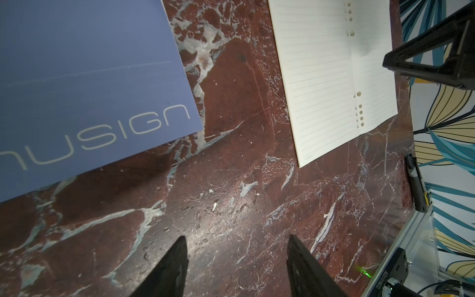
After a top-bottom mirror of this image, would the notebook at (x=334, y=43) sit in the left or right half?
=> right
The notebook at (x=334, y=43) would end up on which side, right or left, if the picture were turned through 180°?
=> left
